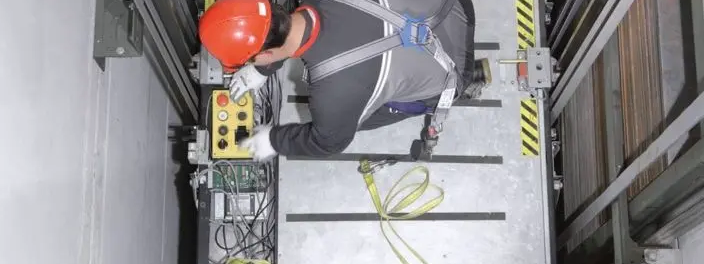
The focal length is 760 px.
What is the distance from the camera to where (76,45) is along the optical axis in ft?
9.18

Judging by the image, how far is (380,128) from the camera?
14.6ft

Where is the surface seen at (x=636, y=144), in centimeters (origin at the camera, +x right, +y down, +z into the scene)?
(142, 6, 380)

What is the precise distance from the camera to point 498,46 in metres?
4.61

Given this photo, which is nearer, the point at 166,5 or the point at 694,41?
the point at 694,41

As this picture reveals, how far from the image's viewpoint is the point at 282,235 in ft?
14.1

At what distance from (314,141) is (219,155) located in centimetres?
84

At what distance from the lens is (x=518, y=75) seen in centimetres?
454

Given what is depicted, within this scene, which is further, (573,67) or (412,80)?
(573,67)

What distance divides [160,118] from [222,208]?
0.64m

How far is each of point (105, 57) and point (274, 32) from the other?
0.70m

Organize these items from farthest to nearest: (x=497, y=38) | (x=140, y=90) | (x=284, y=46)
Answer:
(x=497, y=38), (x=140, y=90), (x=284, y=46)

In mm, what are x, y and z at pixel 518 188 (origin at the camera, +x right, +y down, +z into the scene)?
(964, 327, 4409)

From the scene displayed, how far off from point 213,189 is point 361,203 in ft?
2.84

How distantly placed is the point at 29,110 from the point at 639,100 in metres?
2.82

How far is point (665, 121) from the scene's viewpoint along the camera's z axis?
11.4ft

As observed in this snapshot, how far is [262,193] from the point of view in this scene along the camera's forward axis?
4.50m

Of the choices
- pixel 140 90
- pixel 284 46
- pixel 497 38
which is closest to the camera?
pixel 284 46

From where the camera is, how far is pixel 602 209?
13.7 feet

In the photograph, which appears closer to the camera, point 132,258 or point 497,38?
point 132,258

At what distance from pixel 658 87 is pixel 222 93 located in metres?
2.28

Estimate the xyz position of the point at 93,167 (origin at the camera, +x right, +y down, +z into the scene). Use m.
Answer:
(-1.02, 0.14, 3.01)

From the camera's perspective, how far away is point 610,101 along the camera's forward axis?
4114mm
